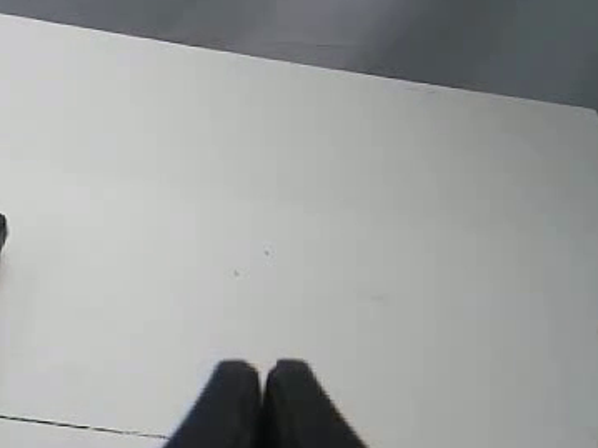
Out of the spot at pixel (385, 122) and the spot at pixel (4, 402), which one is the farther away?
spot at pixel (385, 122)

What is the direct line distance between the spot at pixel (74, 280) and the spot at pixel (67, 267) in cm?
1.1

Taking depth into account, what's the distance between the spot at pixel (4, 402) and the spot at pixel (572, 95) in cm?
79.6

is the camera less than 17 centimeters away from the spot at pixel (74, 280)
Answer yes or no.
no

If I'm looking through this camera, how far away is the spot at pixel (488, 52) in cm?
93.6

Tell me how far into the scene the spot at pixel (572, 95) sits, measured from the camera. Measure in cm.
96.1

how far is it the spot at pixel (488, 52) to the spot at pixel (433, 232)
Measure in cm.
49.6

